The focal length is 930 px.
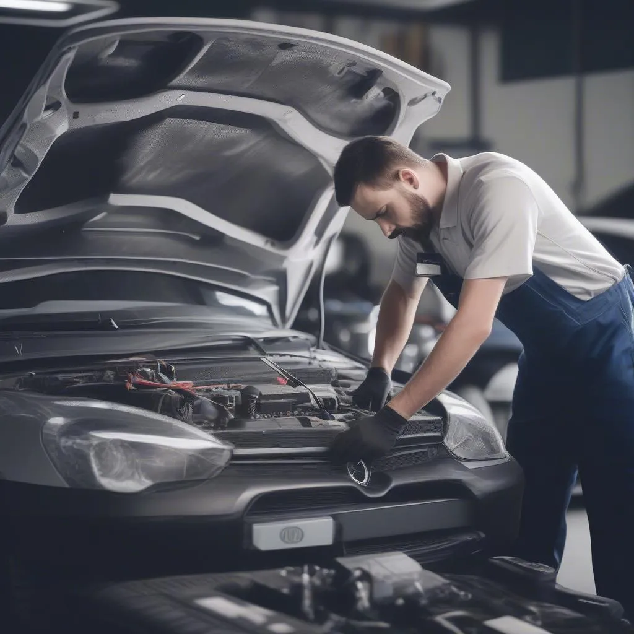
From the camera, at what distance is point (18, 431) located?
2.04m

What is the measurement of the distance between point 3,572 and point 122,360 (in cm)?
84

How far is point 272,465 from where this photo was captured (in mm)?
2168

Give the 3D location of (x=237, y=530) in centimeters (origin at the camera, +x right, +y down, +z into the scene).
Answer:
(-17, 46, 202)

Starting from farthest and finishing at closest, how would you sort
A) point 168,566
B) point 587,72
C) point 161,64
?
point 587,72 → point 161,64 → point 168,566

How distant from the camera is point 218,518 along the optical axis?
6.59 feet

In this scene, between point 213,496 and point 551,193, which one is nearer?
point 213,496

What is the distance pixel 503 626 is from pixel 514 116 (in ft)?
26.0

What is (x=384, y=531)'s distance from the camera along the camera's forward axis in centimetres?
222

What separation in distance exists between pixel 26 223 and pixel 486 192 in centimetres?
130

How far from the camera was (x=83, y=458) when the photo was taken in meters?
1.98

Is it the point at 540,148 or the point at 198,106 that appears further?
the point at 540,148

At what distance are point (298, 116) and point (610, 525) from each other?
1.46 m

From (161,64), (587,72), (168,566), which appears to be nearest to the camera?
(168,566)

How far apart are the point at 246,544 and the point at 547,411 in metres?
1.02

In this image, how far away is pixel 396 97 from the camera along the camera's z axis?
2725 mm

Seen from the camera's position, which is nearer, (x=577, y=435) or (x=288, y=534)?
(x=288, y=534)

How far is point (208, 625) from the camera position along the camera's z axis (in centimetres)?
181

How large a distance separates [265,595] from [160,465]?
36cm

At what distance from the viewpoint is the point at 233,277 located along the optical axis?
3.23m

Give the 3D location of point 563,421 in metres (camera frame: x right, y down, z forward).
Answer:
(0.69, 0.29, 2.58)

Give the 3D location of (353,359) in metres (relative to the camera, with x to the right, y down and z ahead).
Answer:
(0.13, 0.15, 3.23)

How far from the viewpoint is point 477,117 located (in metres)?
9.00
